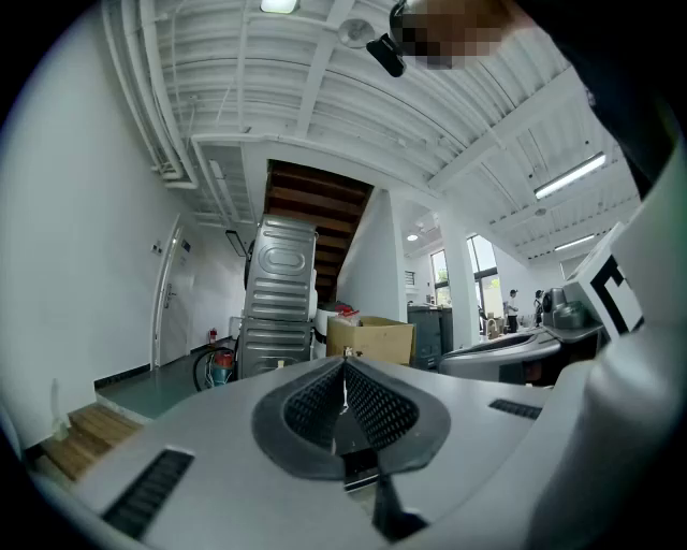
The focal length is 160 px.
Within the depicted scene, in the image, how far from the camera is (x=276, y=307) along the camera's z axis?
110.4cm

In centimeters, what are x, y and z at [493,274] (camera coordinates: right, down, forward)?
(459.1, -5.9, 398.1)

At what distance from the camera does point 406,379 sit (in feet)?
0.21

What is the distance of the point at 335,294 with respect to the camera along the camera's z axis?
3.17 m

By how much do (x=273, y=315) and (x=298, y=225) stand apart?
754 mm

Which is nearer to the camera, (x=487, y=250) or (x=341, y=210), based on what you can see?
(x=341, y=210)

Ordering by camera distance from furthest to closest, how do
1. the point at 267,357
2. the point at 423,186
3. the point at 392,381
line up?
the point at 423,186 → the point at 267,357 → the point at 392,381

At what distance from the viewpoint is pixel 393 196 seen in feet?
5.88

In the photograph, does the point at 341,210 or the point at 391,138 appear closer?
the point at 391,138

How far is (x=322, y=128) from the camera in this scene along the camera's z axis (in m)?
1.27

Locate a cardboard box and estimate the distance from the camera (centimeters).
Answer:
(370,338), 102.6 centimeters

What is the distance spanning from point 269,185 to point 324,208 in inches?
28.64

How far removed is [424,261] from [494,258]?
2531 mm

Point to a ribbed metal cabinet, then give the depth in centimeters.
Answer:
[275,302], 111.1 centimeters

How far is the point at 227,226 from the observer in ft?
7.96

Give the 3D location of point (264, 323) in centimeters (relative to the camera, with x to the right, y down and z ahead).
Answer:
(-56.1, 33.5, 105.0)

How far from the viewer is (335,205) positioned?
78.36 inches

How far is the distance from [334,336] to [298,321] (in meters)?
0.32

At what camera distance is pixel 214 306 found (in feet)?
9.85
